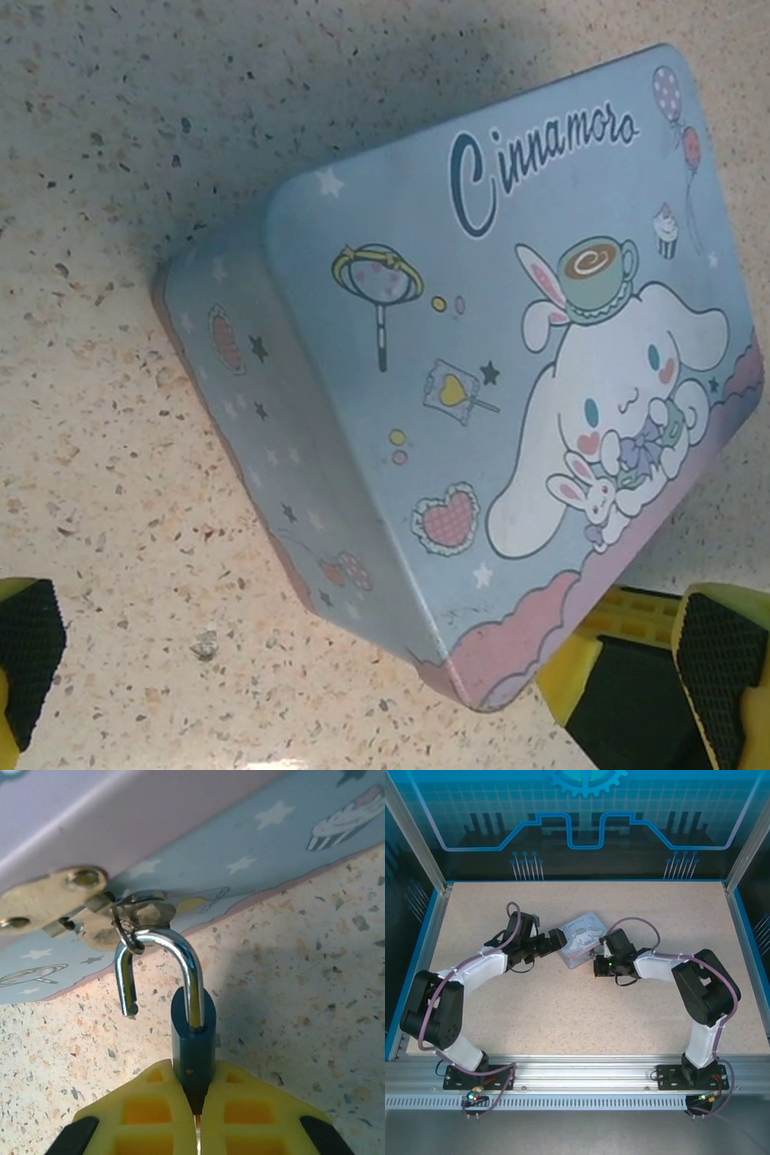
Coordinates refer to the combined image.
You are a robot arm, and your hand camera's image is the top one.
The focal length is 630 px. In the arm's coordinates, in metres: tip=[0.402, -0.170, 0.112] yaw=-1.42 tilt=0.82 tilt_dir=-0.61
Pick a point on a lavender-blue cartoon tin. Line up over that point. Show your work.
Lavender-blue cartoon tin: at (517, 321)
Going straight down, the gripper lands at: (151, 529)
Gap right in the picture ≈ 0.062 m
Gap up in the picture ≈ 0.054 m
Picture right, in the arm's axes = (cos(yaw), sin(yaw)) = (cos(-1.42), sin(-1.42)) = (0.150, -0.989)
Picture up, in the arm's axes = (-sin(yaw), cos(yaw)) = (0.989, 0.150)
Move = gap right · picture right + gap up · picture up = 0.062 · (0.150, -0.989) + 0.054 · (0.989, 0.150) = (0.063, -0.053) m
Target = tip + move = (0.402, -0.170) + (0.063, -0.053) = (0.465, -0.223) m
Distance to move = √(0.063² + (-0.053)²) = 0.082 m
Already lined up (within 0.02 m)? 0.082 ≥ 0.02, so no
